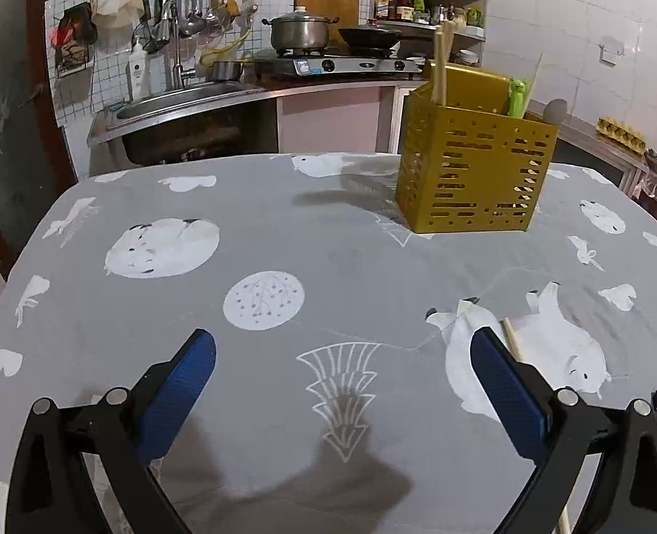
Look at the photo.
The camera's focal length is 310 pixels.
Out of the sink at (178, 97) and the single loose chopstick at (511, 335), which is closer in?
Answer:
single loose chopstick
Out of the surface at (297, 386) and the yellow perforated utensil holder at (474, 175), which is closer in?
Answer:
surface at (297, 386)
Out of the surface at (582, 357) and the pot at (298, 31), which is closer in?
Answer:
surface at (582, 357)
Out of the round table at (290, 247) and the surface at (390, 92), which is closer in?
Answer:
round table at (290, 247)
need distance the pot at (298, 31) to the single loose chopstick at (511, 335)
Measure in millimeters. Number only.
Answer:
1255
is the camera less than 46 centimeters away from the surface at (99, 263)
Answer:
yes
